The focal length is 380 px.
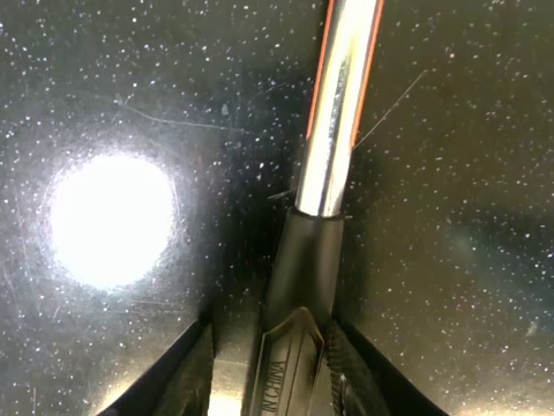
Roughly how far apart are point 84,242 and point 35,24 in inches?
1.90

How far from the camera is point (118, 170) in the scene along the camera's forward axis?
0.281 ft

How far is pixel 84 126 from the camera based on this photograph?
0.274ft

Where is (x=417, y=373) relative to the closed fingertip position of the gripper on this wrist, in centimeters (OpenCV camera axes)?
(3.9, 1.3, 0.1)

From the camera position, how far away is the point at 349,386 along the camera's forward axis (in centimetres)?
6.9

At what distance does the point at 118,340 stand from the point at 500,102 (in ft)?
0.353

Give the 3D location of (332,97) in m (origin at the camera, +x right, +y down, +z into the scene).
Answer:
(0.012, -0.023, 0.080)

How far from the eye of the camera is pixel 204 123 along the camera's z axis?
0.084 metres

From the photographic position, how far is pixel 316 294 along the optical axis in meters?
0.086

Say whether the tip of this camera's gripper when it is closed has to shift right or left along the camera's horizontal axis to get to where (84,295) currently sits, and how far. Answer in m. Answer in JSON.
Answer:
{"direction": "left", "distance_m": 0.046}

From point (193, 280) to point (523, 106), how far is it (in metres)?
0.086

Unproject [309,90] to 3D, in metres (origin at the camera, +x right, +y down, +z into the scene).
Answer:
(0.007, -0.026, 0.083)

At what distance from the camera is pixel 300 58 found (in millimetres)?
82

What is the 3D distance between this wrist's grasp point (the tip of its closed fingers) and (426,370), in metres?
0.043

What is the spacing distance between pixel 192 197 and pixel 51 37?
4.5cm

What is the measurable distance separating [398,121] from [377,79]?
0.034 ft

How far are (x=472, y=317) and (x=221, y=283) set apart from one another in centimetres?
6.5

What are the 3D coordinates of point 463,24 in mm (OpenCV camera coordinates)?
(40, -39, 81)

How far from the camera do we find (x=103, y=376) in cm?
9.8

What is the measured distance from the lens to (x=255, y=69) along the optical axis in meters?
0.082

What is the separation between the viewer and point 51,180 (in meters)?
0.086

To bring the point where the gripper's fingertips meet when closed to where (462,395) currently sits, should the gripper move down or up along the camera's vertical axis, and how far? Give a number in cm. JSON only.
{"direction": "down", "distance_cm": 1.9}
